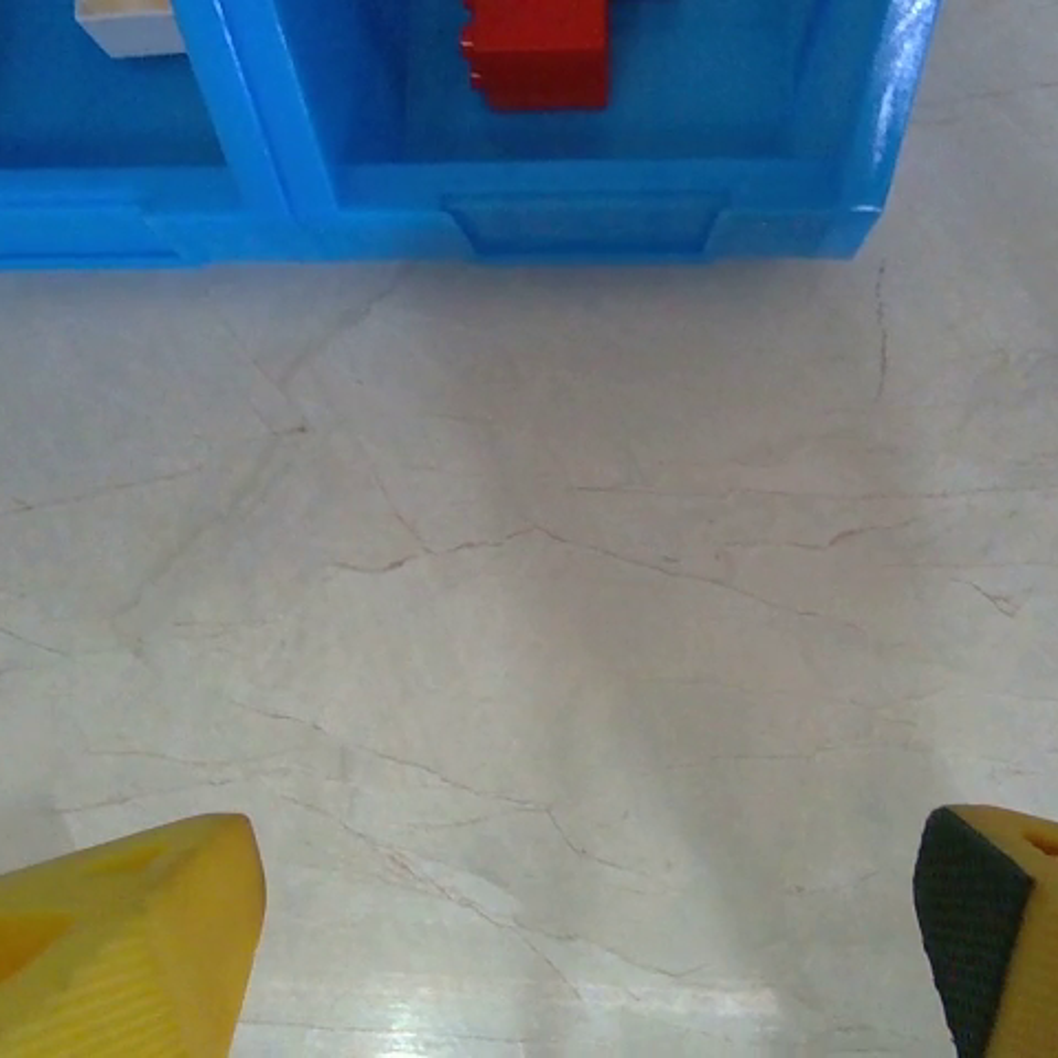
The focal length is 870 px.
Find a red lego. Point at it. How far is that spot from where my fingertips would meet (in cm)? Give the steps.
Where the fingertips would meet: pixel (590, 858), depth ≈ 9.3 cm
Red lego: pixel (534, 51), depth ≈ 24.9 cm
Ahead = object depth - fingertip depth = 24.9 - 9.3 = 15.6 cm
Right of the fingertips ≈ -1.4 cm
Down from the fingertips ≈ -17.4 cm
Total distance = √(ahead² + right² + down²) = √(15.6² + (-1.4)² + (-17.4)²) = 23.4 cm
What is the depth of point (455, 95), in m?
0.281
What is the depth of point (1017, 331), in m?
0.266
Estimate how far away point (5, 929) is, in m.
0.069
